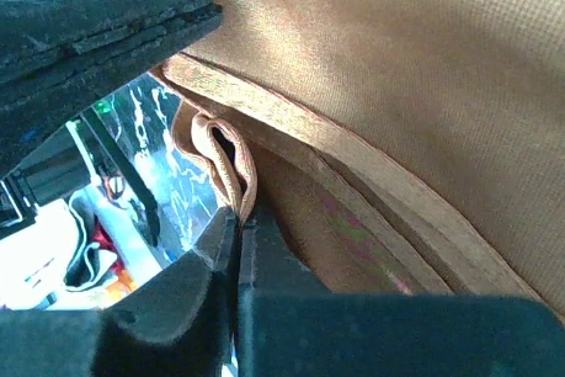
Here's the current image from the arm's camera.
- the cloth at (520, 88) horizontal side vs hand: right
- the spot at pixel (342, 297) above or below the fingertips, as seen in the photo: below
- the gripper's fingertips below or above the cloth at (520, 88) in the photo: below
